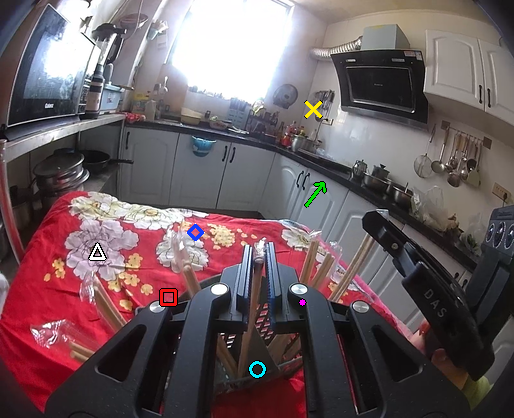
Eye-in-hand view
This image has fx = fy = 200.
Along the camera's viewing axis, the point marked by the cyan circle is 133 mm out.
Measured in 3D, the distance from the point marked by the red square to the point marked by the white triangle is 172 mm.
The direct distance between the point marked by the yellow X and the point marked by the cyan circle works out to 2332 mm.
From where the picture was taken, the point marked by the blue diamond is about 425 mm away.
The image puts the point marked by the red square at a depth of 263 mm.
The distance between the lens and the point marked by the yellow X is 2003 mm.
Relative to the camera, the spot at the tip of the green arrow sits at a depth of 1189 mm.
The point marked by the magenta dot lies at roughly 68 mm from the camera.
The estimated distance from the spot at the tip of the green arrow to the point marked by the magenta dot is 1204 mm.
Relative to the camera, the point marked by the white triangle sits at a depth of 274 mm.
